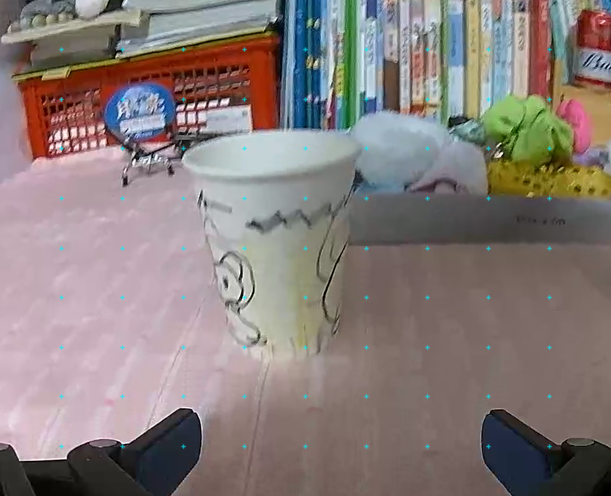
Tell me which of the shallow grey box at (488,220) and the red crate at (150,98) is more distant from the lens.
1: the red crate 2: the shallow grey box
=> 1
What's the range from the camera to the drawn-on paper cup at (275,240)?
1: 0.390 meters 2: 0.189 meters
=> 2
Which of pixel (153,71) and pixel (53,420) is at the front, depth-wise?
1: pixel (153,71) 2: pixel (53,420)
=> 2
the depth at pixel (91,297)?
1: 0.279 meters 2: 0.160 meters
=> 1
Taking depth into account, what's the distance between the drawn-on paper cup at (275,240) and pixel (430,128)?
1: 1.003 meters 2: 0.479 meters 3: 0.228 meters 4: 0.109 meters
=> 3
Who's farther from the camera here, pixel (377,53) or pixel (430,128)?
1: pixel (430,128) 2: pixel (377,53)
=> 2
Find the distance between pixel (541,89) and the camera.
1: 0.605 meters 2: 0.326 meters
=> 1
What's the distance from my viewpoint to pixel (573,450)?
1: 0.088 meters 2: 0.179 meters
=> 1
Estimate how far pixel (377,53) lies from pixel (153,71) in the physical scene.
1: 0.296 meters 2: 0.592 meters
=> 1
